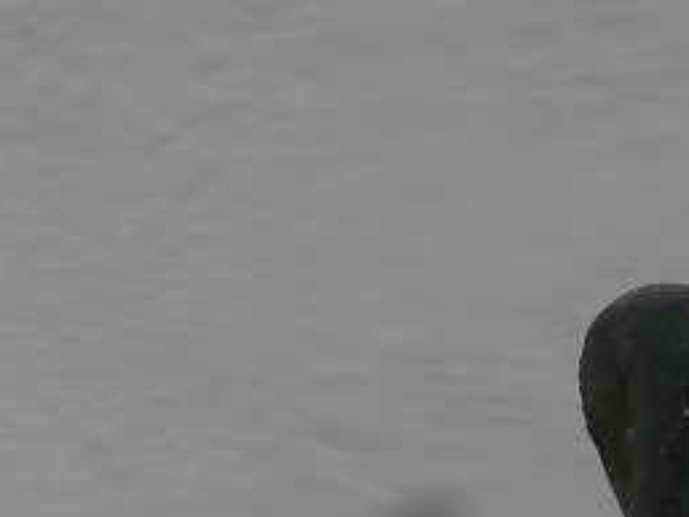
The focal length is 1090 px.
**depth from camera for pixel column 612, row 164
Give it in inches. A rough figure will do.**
5 inches

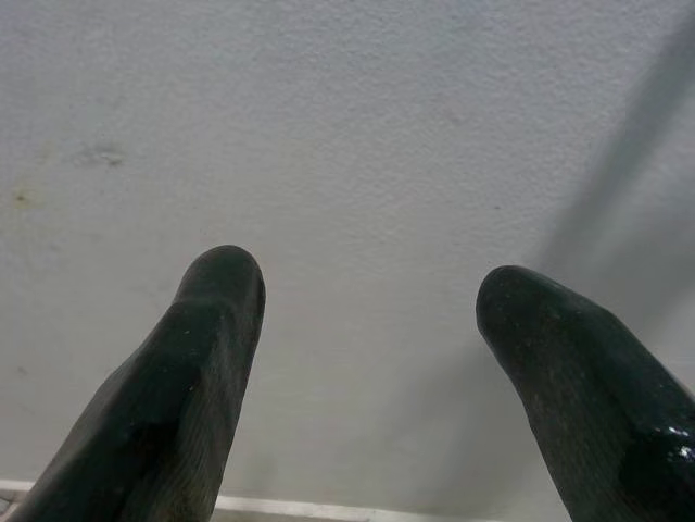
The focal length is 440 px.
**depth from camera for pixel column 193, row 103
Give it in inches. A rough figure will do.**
9 inches

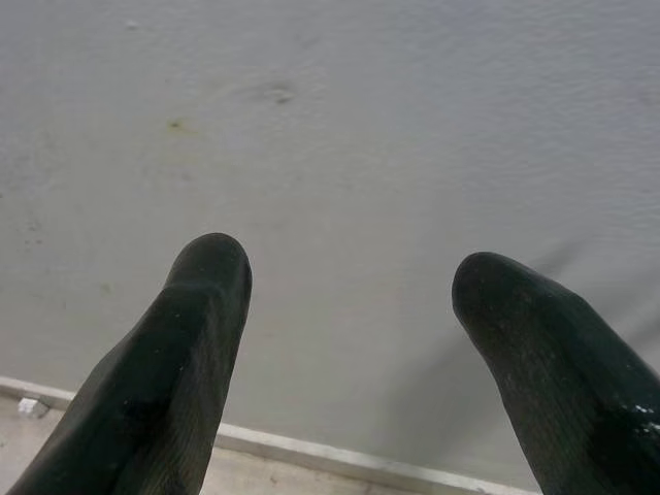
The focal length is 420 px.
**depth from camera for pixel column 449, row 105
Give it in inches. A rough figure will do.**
9 inches

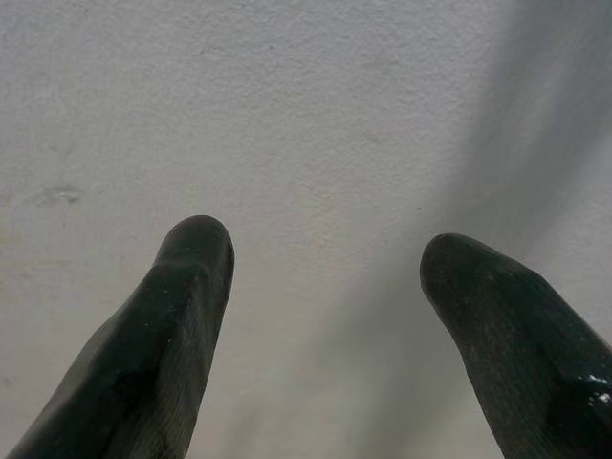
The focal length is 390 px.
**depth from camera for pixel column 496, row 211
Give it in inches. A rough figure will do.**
10 inches

